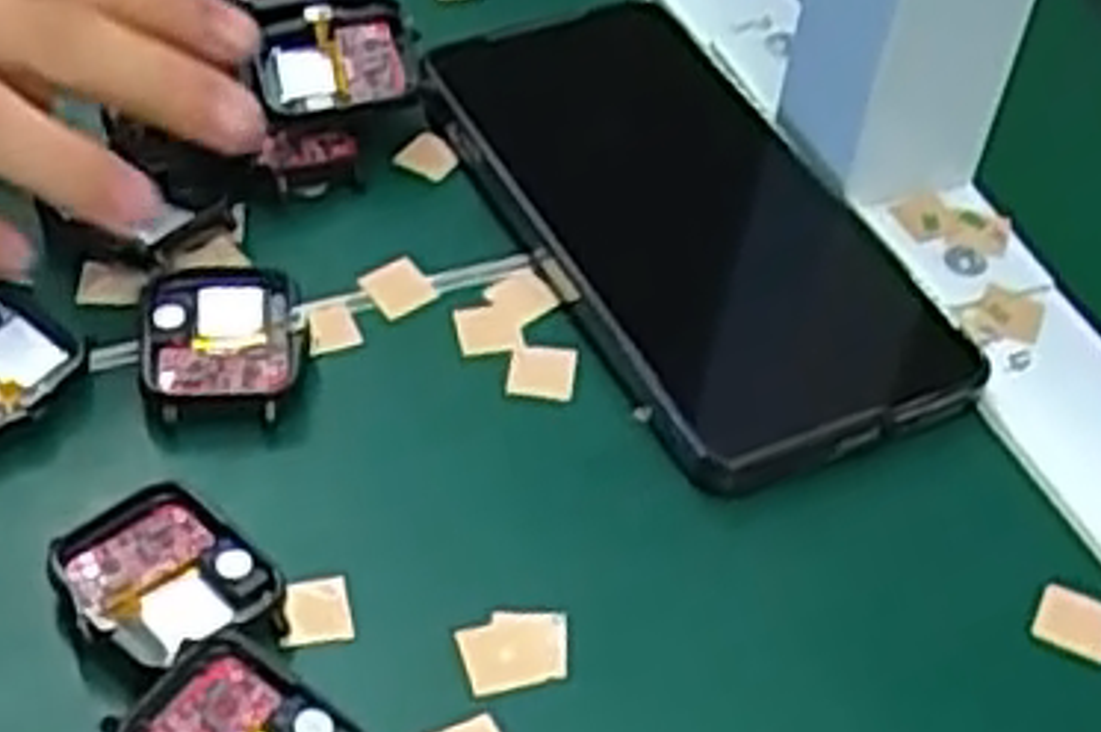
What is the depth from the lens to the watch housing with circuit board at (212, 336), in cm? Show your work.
Edges: (139, 345), (304, 345)
Physical size parallel to the image plane ≈ 3.9 cm
Size in the image = 304 - 139 = 165 px
Focal length ≈ 1670 px
Depth = focal length × physical size / size in the image = 1670 × 3.9 / 165 = 39.5 cm
